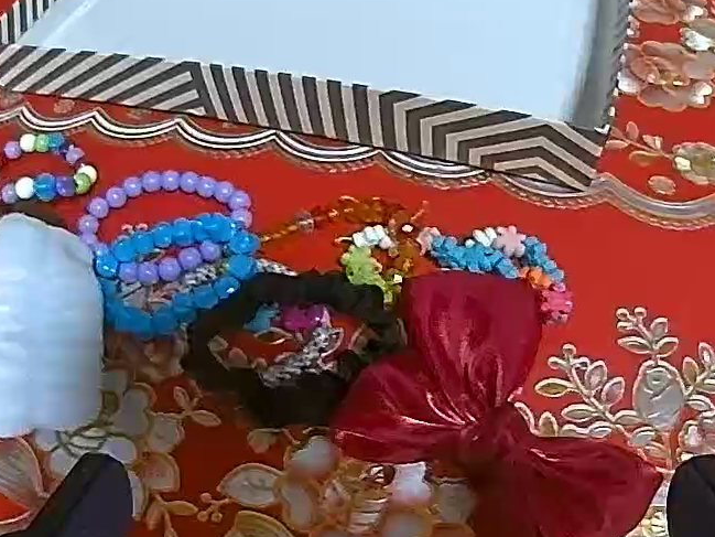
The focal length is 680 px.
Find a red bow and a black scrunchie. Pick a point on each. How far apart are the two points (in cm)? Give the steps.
Red bow: pixel (550, 498), depth ≈ 19.3 cm
Black scrunchie: pixel (305, 398), depth ≈ 22.1 cm
Gap in the image plane ≈ 8.0 cm
Depth gap = 22.1 − 19.3 = 2.8 cm
Straight-line distance = √(gap in the image plane² + depth gap²) = √(8.0² + 2.8²) = 8.5 cm
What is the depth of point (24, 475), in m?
0.22
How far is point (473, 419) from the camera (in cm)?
20.6
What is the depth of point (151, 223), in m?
0.28
